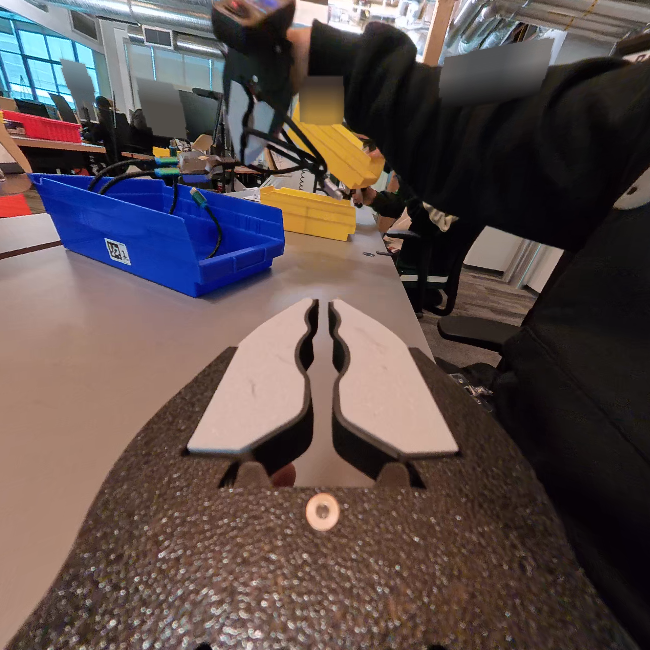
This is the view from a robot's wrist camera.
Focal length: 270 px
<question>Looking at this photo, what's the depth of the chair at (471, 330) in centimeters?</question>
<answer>48.8 centimetres</answer>
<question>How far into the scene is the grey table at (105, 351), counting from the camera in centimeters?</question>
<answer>24.7 centimetres</answer>
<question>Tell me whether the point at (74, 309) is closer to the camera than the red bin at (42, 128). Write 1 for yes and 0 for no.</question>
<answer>1</answer>
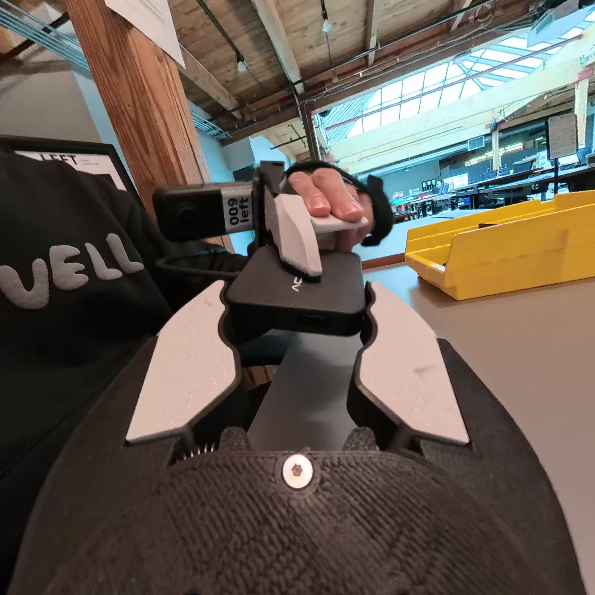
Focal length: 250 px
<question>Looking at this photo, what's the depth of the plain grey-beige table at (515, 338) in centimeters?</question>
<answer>26.1 centimetres</answer>
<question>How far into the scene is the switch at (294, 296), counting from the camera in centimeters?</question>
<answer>11.2 centimetres</answer>
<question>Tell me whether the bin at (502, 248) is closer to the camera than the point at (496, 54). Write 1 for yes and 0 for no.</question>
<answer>1</answer>
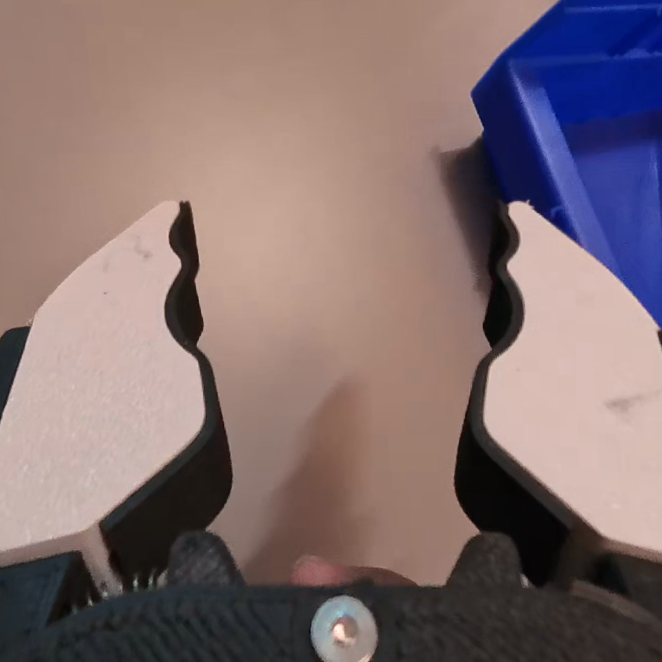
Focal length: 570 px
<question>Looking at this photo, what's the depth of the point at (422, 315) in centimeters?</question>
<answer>22.9 centimetres</answer>
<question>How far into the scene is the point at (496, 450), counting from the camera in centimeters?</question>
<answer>7.3 centimetres</answer>
